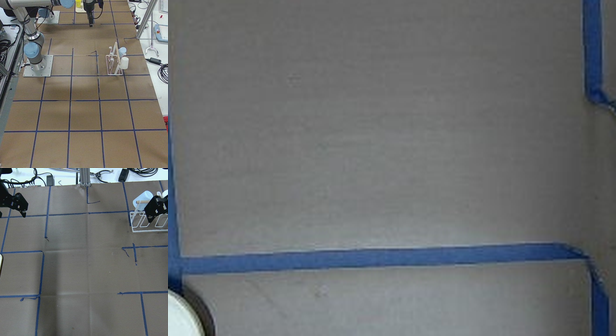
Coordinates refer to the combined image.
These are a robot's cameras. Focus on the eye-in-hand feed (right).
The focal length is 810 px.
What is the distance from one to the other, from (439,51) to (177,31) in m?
0.144

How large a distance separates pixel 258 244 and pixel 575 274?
0.586 feet

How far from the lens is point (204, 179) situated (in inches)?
18.73

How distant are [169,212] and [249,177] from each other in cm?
5.0

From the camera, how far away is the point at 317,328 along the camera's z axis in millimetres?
470

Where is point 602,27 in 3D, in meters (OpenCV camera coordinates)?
(0.114, -0.077, 0.433)

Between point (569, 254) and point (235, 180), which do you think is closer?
point (569, 254)

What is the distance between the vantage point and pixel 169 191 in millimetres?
479

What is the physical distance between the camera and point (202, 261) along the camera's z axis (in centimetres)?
47.9

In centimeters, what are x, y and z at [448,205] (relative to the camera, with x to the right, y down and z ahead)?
(3.1, 2.1, 45.3)

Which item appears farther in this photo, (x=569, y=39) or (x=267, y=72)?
(x=267, y=72)

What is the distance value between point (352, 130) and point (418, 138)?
3.7cm

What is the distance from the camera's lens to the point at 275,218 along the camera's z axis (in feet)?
1.543

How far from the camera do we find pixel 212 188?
1.559 feet

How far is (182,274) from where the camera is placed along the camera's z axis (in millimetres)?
481

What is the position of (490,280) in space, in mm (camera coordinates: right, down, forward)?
(55, 63, 452)

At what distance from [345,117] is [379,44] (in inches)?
1.74

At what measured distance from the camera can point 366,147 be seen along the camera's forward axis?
459mm

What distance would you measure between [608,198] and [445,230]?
0.093 metres

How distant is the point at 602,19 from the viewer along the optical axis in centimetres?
43.3
